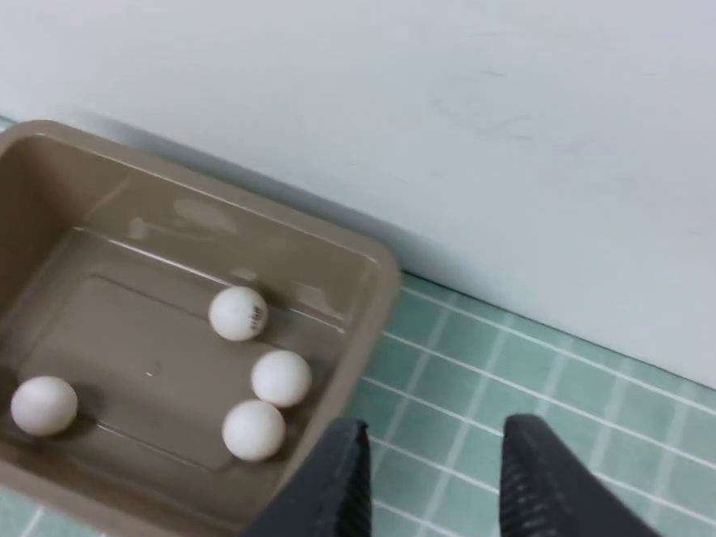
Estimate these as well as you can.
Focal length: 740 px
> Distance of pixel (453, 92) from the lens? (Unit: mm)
About 383 mm from the camera.
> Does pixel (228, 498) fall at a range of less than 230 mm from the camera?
No
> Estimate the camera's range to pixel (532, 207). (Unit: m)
Roughly 0.440 m from the viewpoint.
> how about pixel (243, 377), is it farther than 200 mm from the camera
Yes
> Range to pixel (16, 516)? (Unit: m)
0.498 m.
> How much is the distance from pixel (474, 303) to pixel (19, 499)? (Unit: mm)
About 343 mm apart.
